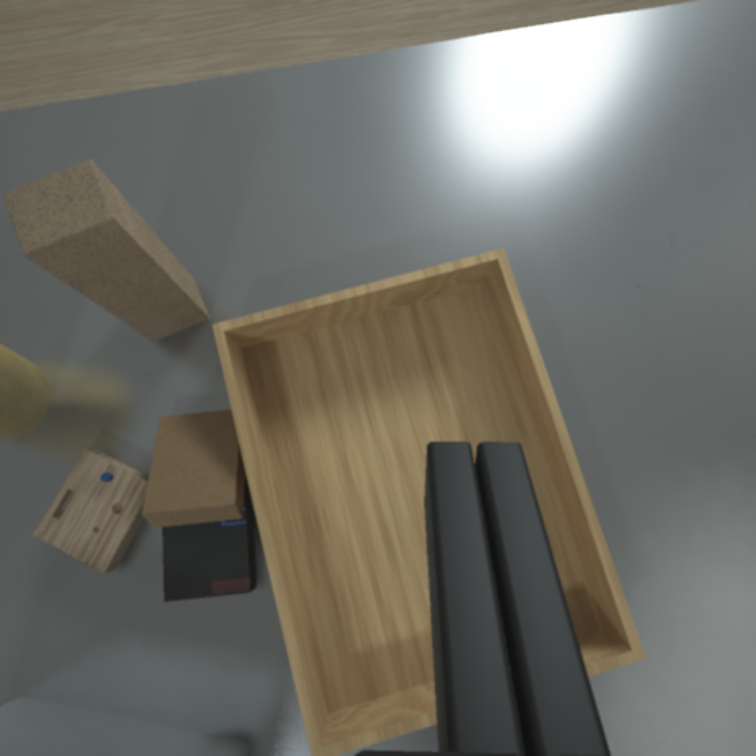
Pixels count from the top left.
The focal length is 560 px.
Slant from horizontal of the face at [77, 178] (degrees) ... 0
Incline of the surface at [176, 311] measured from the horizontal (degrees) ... 90
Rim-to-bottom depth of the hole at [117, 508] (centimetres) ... 0.3
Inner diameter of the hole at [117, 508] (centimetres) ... 0.8
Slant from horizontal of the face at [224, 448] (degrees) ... 28
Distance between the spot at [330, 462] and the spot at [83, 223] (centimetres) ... 22.4
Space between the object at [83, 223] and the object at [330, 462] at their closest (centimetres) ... 2.8
